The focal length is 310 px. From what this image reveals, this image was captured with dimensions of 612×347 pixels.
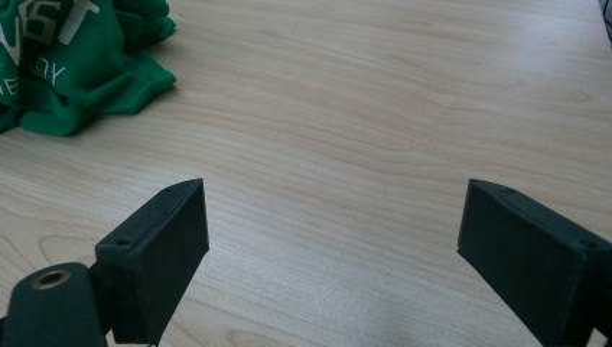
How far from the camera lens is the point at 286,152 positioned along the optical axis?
19.8 cm

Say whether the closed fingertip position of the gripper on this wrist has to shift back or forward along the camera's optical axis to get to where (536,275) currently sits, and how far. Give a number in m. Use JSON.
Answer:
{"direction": "back", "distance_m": 0.042}

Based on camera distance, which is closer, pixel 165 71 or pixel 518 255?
pixel 518 255

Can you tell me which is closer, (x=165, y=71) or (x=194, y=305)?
(x=194, y=305)

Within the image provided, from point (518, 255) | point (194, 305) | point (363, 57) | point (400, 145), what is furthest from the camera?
point (363, 57)

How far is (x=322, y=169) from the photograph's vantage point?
0.621ft

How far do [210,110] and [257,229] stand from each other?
10.1cm

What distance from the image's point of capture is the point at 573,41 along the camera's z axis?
25.5 centimetres

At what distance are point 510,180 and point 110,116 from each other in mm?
264

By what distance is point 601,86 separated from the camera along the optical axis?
222 millimetres

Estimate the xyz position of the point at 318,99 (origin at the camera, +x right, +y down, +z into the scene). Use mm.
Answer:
(9, -53, 226)

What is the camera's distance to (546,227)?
68 millimetres

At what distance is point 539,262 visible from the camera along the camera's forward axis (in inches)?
2.72

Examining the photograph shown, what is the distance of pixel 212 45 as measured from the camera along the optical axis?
0.27m

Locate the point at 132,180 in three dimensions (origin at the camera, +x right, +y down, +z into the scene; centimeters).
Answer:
(-10.5, 0.4, 19.0)

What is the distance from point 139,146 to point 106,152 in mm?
21

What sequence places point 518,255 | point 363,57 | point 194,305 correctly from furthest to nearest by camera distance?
point 363,57
point 194,305
point 518,255

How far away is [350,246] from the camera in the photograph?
161mm

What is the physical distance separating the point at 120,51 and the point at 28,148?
89 mm

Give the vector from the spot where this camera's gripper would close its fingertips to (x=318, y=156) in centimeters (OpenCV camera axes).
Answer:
(-0.1, -1.7, 8.3)

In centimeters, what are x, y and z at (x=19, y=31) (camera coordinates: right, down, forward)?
(-15.0, -7.5, 16.4)

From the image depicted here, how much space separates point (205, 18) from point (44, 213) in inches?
8.49

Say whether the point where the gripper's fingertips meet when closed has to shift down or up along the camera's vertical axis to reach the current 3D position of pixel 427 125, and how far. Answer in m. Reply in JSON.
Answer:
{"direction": "up", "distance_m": 0.038}

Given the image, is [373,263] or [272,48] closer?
[373,263]

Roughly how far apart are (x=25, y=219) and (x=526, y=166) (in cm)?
29.1

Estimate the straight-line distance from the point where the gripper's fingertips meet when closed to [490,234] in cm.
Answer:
5.1

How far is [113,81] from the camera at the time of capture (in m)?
0.21
